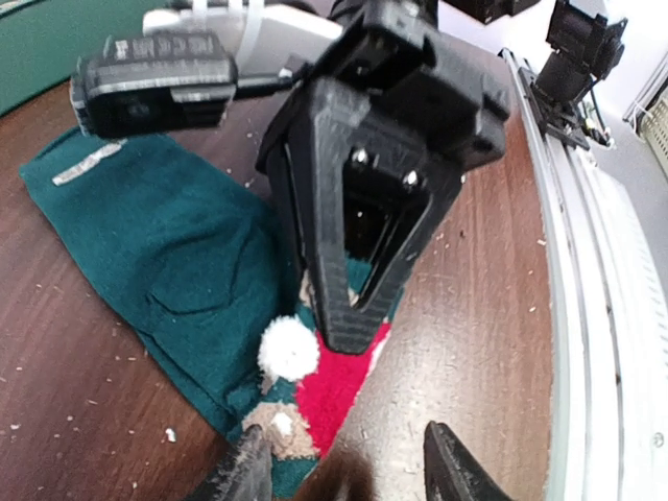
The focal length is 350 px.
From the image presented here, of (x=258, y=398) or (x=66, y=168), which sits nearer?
(x=258, y=398)

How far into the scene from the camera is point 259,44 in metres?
0.103

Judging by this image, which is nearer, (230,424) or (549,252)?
(230,424)

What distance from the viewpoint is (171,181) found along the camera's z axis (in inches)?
6.35

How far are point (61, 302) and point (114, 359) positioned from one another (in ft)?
0.131

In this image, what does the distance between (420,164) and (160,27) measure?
0.099m

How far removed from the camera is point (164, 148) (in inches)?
6.78

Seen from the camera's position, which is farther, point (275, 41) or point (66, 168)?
point (66, 168)

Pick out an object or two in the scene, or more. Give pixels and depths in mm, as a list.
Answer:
- metal rail (595,314): 179 mm

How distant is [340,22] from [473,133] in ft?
0.263

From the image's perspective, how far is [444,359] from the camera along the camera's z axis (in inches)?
5.67

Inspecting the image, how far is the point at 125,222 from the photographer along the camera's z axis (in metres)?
0.141

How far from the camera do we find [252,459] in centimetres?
7.5

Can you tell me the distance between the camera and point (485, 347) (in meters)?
0.152

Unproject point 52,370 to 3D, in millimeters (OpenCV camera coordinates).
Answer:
(-116, 44, 102)

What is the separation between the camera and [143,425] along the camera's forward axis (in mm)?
103

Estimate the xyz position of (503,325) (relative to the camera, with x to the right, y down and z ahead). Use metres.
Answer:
(0.080, 0.032, 0.161)

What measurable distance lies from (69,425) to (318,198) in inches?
4.89
